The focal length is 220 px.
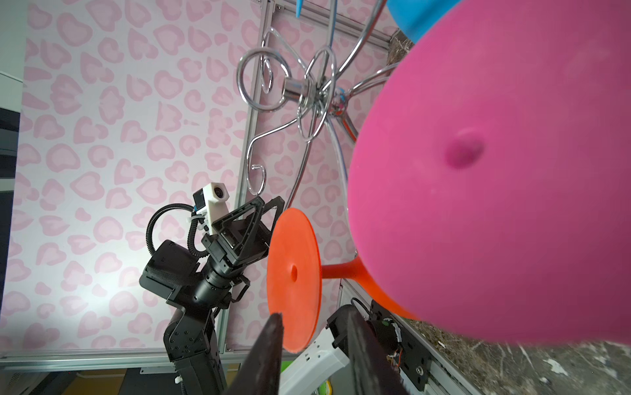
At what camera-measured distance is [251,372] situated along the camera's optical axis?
0.064m

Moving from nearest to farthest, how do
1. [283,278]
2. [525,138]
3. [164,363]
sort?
[525,138]
[283,278]
[164,363]

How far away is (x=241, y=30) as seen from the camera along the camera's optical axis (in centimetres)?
65.4

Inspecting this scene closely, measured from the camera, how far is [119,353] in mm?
628

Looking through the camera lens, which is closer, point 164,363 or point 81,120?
point 81,120

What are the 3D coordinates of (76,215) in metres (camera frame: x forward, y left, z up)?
(0.597, 0.642, -0.042)

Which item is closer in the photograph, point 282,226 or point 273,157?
point 282,226

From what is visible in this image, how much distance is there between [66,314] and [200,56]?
2.521 ft

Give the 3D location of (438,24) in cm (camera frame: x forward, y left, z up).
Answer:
(5.8, -3.3, 4.3)

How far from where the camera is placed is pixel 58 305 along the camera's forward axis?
60.0cm

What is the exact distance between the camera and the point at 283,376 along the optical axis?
45.7 cm

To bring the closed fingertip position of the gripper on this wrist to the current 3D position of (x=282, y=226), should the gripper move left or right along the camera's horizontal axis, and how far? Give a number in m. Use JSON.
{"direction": "left", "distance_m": 0.020}

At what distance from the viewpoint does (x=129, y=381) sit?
719mm

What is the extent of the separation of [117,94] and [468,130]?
0.824 meters

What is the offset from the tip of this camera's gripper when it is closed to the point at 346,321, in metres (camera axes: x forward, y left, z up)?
(0.360, -0.068, -0.186)

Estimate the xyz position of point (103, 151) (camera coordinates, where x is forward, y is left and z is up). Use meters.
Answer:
(0.599, 0.572, 0.120)

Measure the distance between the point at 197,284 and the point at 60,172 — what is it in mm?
569

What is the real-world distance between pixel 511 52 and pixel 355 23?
829mm

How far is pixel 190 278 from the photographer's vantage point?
1.117 ft

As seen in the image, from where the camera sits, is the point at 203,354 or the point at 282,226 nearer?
the point at 282,226

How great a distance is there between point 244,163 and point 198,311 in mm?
410

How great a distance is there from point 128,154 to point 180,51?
0.306m

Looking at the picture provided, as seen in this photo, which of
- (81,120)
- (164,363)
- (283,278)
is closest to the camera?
(283,278)

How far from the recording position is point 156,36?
1.985 feet

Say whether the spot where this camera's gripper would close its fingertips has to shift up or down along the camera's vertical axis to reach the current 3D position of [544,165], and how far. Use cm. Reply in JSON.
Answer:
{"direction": "up", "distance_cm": 5.6}

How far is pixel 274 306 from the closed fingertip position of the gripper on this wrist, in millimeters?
71

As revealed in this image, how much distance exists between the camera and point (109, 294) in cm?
62.9
